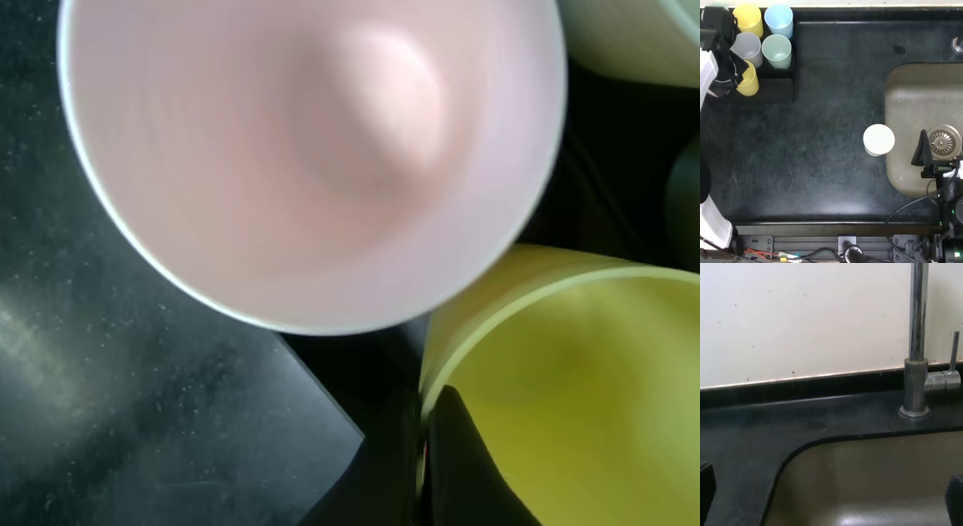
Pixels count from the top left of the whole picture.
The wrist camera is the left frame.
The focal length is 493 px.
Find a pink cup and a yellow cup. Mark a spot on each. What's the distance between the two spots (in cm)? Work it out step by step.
Pink cup: at (308, 145), depth ~ 14.6 cm
Yellow cup: at (635, 388), depth ~ 14.4 cm
Offset across the image ~ 12.0 cm
Depth offset = 14.6 - 14.4 = 0.2 cm
Straight-line distance = sqrt(offset across the image**2 + depth offset**2) = sqrt(12.0**2 + 0.2**2) = 12.0 cm
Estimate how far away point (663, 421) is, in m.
0.134
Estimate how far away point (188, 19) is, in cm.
8.5
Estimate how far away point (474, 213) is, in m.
0.092
